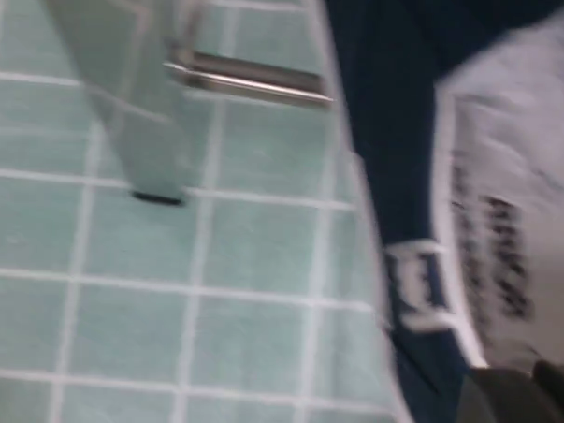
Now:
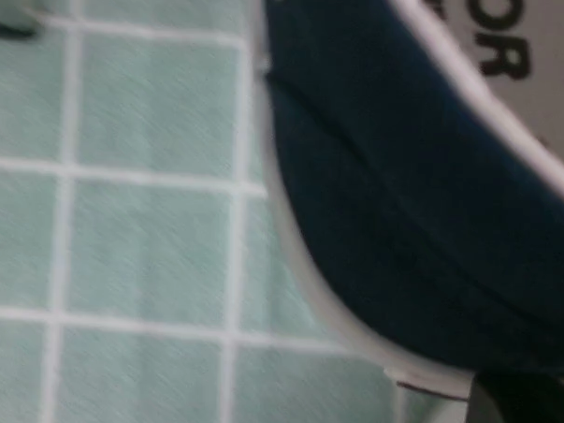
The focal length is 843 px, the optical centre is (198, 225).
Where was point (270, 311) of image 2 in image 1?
[332, 384]
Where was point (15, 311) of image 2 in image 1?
[149, 389]
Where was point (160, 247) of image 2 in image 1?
[250, 343]
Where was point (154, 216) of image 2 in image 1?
[245, 321]
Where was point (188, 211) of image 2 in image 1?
[269, 317]
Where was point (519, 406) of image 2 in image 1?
on the gripper
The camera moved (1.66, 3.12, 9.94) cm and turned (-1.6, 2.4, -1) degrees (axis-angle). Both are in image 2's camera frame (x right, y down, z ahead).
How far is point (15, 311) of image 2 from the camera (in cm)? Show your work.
Match in image 1: (149, 389)
Lens distortion: small
With the camera's turn undone = (149, 389) rotated by (1.6, -2.4, 1) degrees = (111, 364)
Shift in x = 111 - 15 = 96 px
Pixels from centre = 111 - 198 = -87 px
Depth = (focal length · move right - pixels from centre · move ahead) / shift = (843 · 1.66 - (-87) · 9.94) / 96 = (1399.38 - (-864.78)) / 96 = 2264.16 / 96 = 23.6 cm
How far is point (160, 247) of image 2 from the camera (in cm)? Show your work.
Match in image 1: (250, 343)
Lens distortion: small
With the camera's turn undone = (250, 343) rotated by (1.6, -2.4, 1) degrees = (213, 319)
Shift in y = 319 - 247 = 72 px
Pixels from centre = 319 - 225 = 94 px
Depth = (focal length · move down - pixels from centre · move ahead) / shift = (843 · 3.12 - 94 · 9.94) / 72 = (2630.16 - 934.36) / 72 = 1695.8 / 72 = 23.6 cm
